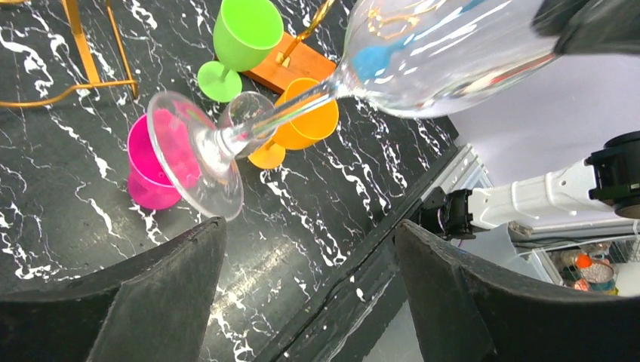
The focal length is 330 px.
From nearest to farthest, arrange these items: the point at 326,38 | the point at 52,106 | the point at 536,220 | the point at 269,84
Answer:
the point at 52,106 < the point at 269,84 < the point at 326,38 < the point at 536,220

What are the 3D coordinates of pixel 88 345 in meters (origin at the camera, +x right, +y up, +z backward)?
(-0.042, -0.030, -0.061)

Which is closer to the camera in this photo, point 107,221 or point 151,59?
point 107,221

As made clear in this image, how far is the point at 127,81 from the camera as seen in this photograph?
1.394ft

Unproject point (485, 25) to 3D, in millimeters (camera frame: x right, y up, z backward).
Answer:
(60, 56, -113)

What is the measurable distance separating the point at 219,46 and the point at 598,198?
51.1cm

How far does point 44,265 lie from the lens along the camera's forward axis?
1.251 ft

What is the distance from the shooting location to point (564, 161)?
730mm

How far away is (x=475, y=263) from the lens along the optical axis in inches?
3.61

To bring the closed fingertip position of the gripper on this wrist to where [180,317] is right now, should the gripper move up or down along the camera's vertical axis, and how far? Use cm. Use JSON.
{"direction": "down", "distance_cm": 2.4}

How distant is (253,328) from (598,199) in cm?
48.9

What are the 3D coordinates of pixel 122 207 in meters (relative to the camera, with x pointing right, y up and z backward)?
(-0.257, -0.031, -0.436)

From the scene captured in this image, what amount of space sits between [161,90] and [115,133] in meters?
0.095

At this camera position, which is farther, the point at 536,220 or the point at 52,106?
the point at 536,220

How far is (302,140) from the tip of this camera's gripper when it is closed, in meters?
0.283

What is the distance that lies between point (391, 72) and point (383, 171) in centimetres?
57.1

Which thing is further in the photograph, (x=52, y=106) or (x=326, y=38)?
(x=326, y=38)

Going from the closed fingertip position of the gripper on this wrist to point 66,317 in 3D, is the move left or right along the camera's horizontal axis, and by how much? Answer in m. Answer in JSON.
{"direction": "left", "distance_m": 0.039}

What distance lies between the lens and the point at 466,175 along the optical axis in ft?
2.722

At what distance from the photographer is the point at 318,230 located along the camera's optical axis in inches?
22.75

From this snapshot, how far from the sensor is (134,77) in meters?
0.482

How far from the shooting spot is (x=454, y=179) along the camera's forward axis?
2.636ft

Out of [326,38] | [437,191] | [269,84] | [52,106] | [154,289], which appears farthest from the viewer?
[437,191]

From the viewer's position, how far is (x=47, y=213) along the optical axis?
15.51 inches

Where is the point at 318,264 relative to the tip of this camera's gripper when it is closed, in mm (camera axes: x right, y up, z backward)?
(11, -121, -414)

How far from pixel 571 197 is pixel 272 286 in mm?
439

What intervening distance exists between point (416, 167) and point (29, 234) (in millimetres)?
684
